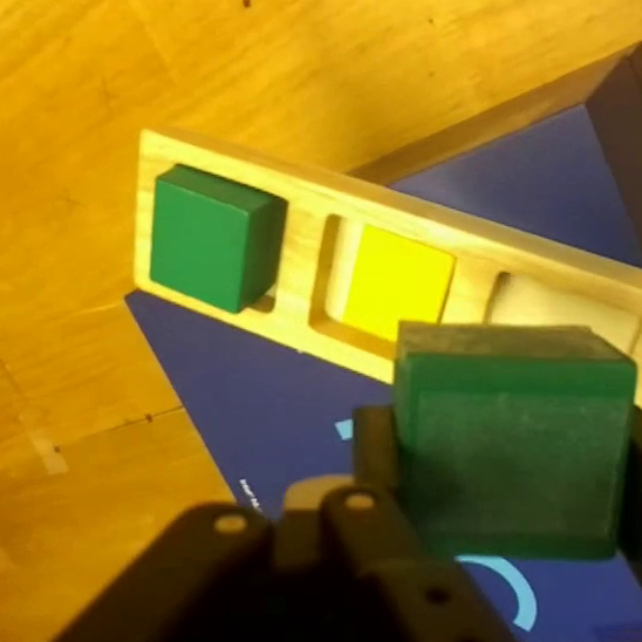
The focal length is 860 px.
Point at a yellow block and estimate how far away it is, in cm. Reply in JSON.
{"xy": [402, 270], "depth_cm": 23.9}
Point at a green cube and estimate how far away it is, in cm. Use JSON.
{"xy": [219, 220], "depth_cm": 24.0}
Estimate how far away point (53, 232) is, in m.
0.466
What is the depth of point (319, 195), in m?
0.238
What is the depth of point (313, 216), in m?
0.242
